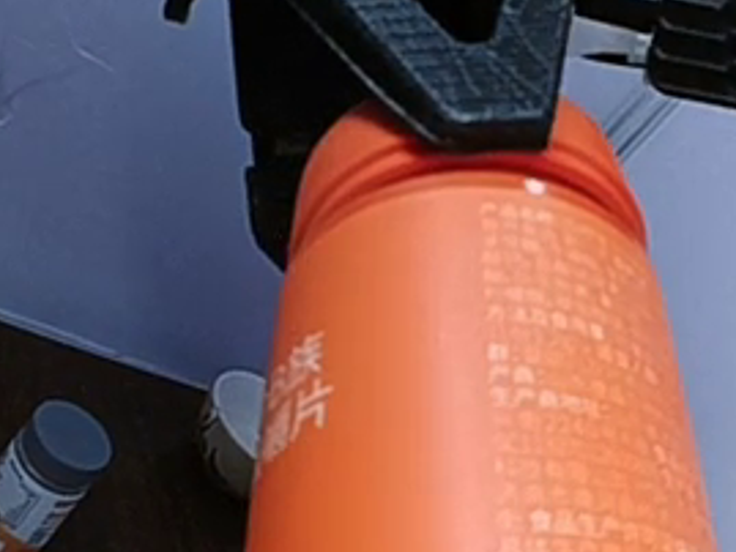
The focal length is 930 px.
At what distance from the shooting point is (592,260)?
0.101m

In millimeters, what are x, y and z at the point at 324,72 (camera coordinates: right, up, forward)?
(-9, 40, 181)

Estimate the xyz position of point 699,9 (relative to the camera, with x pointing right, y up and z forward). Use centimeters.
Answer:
(6.9, 5.6, 18.1)

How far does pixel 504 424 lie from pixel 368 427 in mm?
13

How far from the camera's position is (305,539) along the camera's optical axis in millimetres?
80

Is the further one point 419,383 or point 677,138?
point 677,138

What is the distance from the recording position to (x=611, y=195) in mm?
112

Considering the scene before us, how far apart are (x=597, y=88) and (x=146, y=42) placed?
436 millimetres

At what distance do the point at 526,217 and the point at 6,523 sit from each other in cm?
49.4

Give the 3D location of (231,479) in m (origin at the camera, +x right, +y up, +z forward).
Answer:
(-0.110, -0.162, 0.725)

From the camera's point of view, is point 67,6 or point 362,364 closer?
point 362,364

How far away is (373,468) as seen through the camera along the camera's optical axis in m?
0.081

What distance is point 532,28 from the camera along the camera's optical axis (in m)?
0.118

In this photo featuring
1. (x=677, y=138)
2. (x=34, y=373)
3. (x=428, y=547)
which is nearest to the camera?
(x=428, y=547)

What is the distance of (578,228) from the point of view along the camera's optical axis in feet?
0.340

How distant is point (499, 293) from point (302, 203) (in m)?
0.039

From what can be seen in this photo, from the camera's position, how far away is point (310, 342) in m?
0.098

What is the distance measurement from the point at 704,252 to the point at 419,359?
0.784 m

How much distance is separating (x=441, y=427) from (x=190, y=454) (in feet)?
2.314

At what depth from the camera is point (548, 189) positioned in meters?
0.107

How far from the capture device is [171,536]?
2.178 feet

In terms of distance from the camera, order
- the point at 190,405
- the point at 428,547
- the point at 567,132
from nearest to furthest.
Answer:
the point at 428,547 < the point at 567,132 < the point at 190,405
